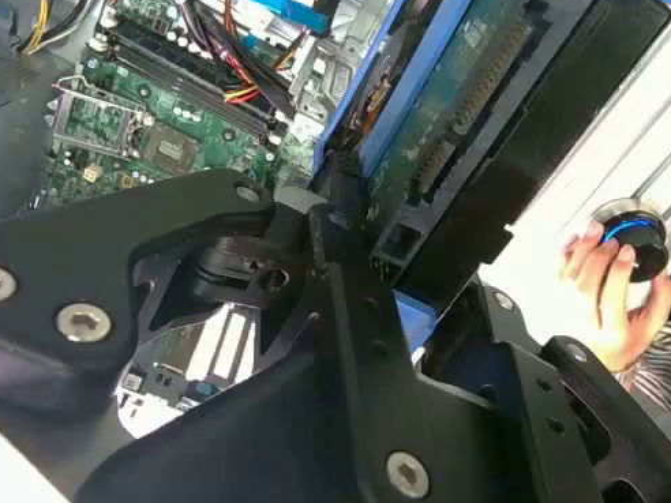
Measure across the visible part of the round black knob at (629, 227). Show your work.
Physical span ≈ 7.3 cm
Edge pixels: (611, 202), (660, 269)
Apparent span = √((660 - 611)² + (269 - 202)²) = 83 px
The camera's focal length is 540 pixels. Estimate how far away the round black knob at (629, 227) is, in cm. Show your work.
Depth = focal length × physical span / apparent span = 540 × 7.3 / 83 = 47.5 cm
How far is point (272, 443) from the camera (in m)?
0.066
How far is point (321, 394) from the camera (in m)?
0.076
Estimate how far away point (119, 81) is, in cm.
43.7
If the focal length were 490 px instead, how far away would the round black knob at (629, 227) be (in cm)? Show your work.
Depth = focal length × physical span / apparent span = 490 × 7.3 / 83 = 43.1 cm
